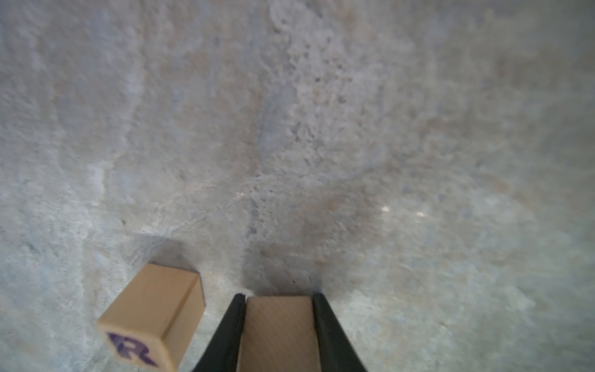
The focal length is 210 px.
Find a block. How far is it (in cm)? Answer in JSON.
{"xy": [147, 324], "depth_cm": 8.2}
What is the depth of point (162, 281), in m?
0.098
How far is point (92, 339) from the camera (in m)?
0.168
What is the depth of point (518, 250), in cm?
6.9
